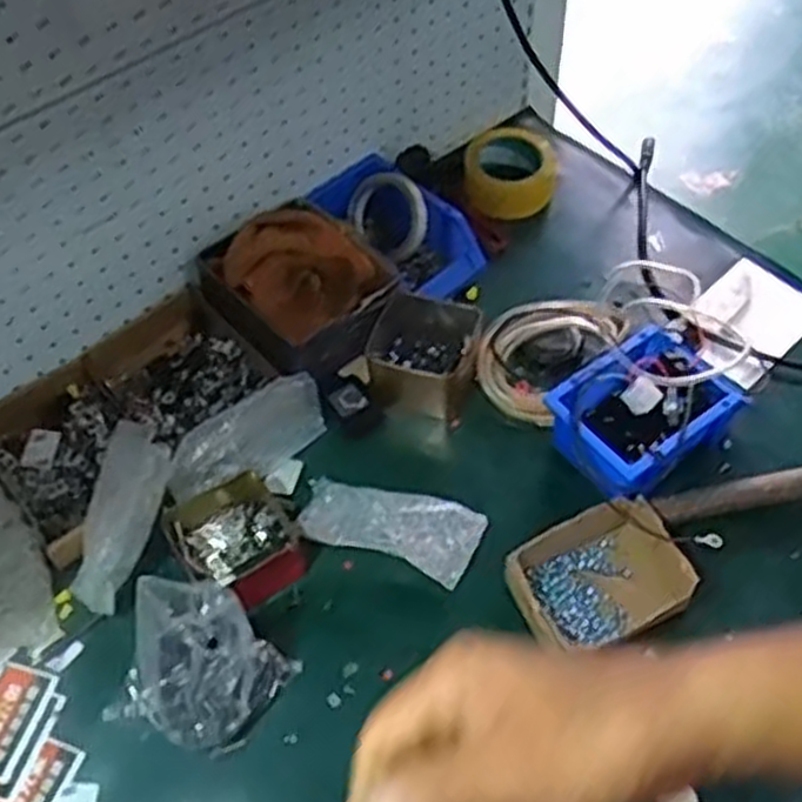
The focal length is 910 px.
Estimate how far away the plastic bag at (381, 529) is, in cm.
83.9
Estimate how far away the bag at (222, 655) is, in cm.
73.9
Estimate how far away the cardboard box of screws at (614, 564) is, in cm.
78.4
